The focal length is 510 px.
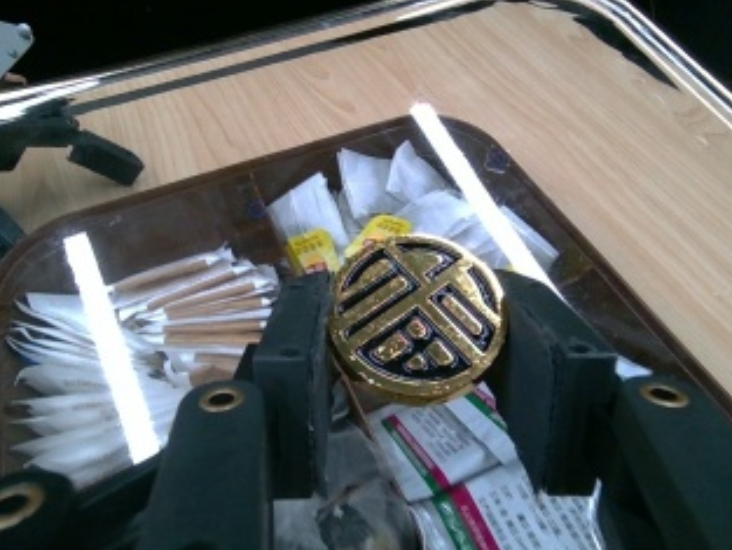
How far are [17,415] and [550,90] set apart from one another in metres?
0.410

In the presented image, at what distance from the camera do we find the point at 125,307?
0.787 ft

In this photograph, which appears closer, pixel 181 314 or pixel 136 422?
pixel 136 422

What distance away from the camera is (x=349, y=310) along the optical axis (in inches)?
3.65

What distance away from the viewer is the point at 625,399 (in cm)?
6.7

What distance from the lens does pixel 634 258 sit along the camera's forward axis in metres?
0.309

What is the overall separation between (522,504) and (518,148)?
26.2cm

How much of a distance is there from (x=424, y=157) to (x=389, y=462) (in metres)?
0.182

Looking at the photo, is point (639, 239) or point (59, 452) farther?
point (639, 239)

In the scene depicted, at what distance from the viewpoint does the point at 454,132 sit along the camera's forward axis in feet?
0.947

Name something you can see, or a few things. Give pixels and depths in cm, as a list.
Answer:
- knob (417,314): 9.1 cm
- sachets (174,310): 23.6 cm

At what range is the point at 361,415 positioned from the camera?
19.5cm

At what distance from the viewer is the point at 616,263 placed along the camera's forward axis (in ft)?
1.007

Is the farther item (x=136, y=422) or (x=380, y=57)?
(x=380, y=57)

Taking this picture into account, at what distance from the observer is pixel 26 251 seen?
234 mm

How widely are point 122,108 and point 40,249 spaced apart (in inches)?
7.66

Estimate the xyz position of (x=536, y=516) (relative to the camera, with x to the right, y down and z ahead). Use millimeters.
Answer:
(59, 84, 176)

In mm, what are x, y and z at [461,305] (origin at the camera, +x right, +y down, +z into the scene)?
(17, 5, 92)
